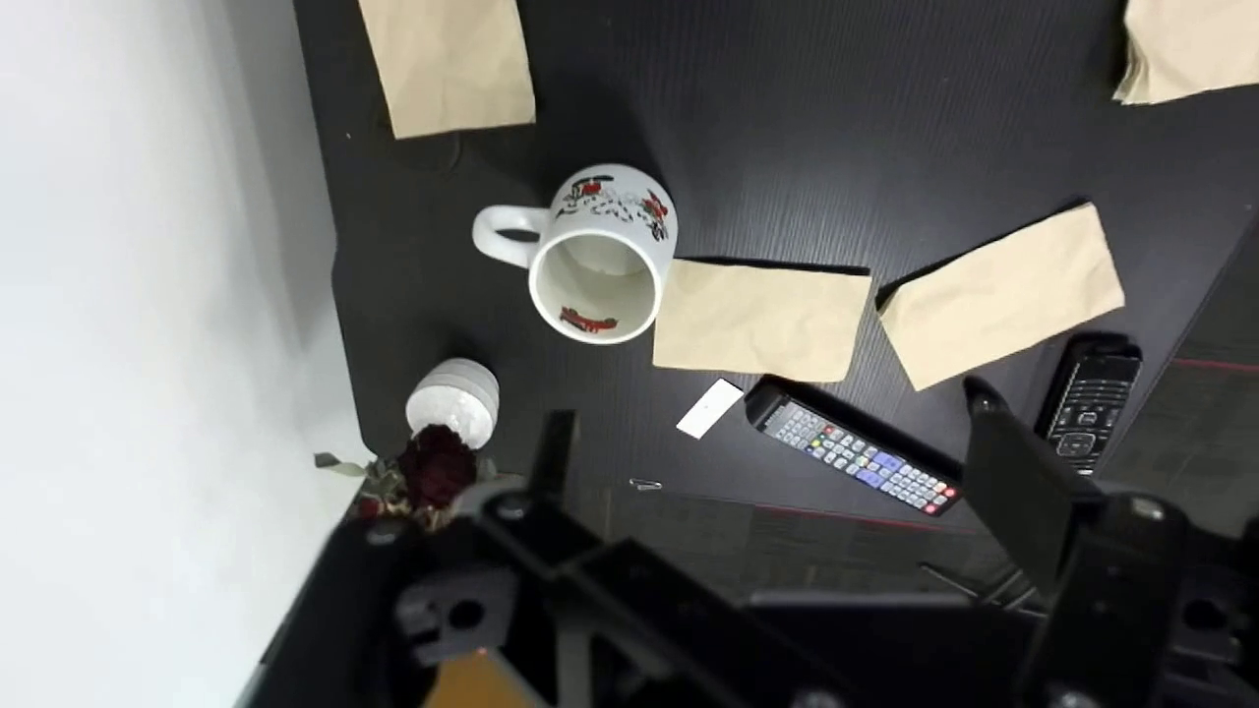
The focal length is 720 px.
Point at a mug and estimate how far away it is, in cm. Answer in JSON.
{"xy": [596, 259], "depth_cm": 57.3}
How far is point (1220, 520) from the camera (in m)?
1.74
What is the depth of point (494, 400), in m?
0.64
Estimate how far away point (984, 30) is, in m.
0.46
